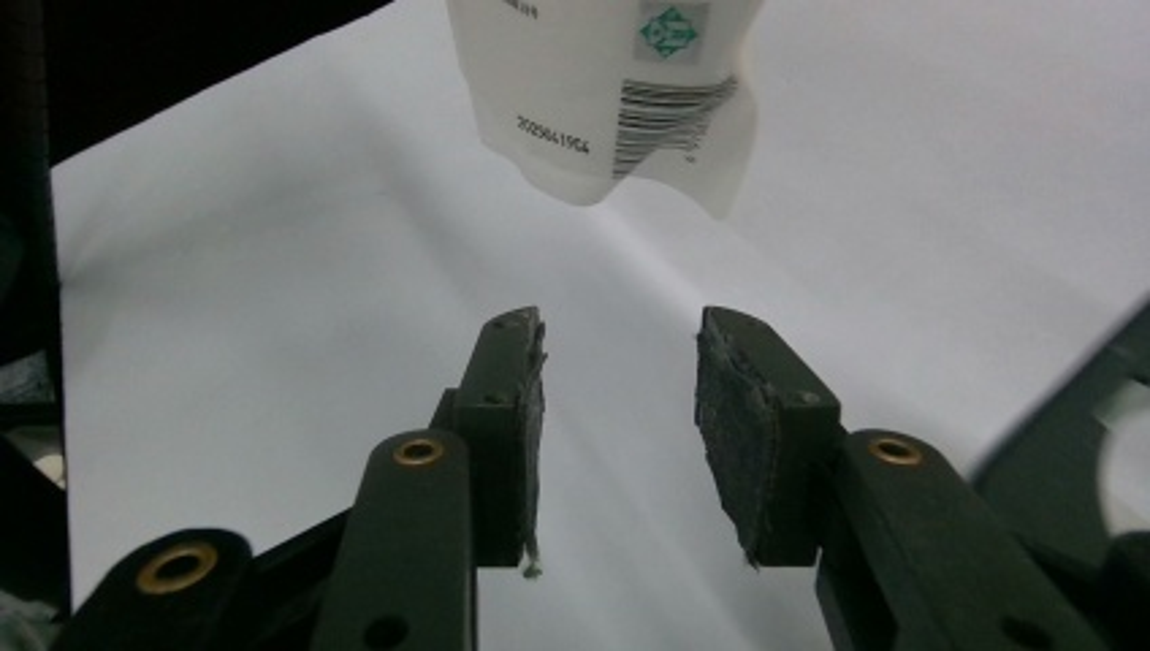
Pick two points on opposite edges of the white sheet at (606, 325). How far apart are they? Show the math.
Physical size ~ 40.9 cm
Edges: (66, 325), (1116, 325)
Size in pixels = 1116 - 66 = 1050 px
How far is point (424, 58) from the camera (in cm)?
34.5
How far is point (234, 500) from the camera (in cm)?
20.1
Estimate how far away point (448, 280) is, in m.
0.240
